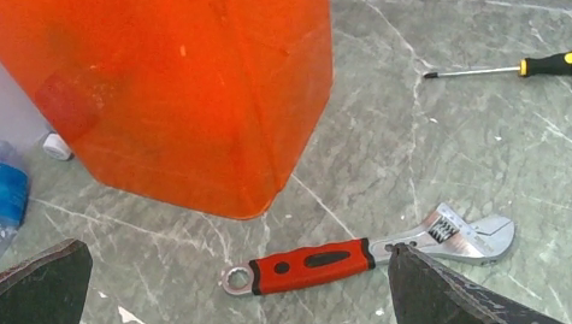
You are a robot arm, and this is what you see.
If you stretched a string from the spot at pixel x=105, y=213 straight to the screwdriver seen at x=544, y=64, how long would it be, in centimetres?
49.5 cm.
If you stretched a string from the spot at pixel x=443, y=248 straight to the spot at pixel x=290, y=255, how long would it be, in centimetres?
13.2 cm.
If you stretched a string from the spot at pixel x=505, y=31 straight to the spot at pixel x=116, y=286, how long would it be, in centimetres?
52.6 cm.
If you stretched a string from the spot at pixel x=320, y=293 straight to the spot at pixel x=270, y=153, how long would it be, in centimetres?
13.4 cm.
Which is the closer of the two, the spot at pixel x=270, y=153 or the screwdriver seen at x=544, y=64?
The spot at pixel x=270, y=153.
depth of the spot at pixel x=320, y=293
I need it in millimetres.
451 mm.
